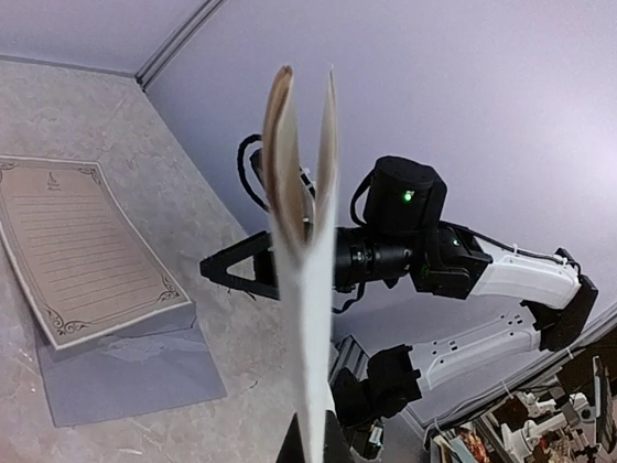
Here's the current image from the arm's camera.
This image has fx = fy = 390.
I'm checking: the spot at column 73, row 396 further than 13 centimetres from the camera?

yes

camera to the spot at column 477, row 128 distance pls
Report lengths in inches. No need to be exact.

25 inches

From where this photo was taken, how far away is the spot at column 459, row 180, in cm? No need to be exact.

67 centimetres

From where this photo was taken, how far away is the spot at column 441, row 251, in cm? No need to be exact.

37 centimetres

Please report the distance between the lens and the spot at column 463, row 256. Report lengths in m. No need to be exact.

0.37 metres

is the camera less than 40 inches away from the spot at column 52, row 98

yes

